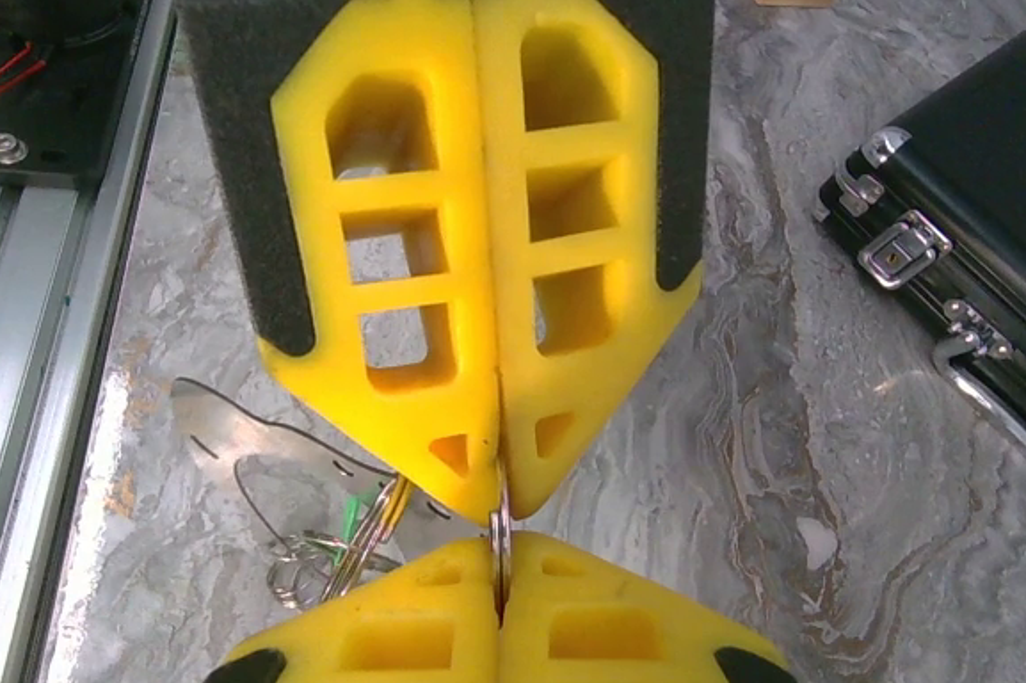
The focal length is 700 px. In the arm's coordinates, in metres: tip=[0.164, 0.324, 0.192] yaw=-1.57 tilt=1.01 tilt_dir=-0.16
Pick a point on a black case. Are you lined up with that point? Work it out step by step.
Black case: at (941, 207)
Spot straight below the gripper: (380, 673)
Gap right in the image ≈ 0.241 m
Gap up in the image ≈ 0.187 m
Image right, in the arm's axes = (cos(yaw), sin(yaw)) = (cos(-1.57), sin(-1.57)) = (0.001, -1.000)
Image up, in the arm's axes = (-sin(yaw), cos(yaw)) = (1.000, 0.001)
Move = gap right × image right + gap up × image up = 0.241 × (0.001, -1.000) + 0.187 × (1.000, 0.001) = (0.187, -0.241) m
New position = tip + move = (0.164, 0.324) + (0.187, -0.241) = (0.351, 0.083) m
Distance to move = √(0.187² + (-0.241)²) = 0.305 m
Lined up (within 0.02 m)? 0.305 ≥ 0.02, so no
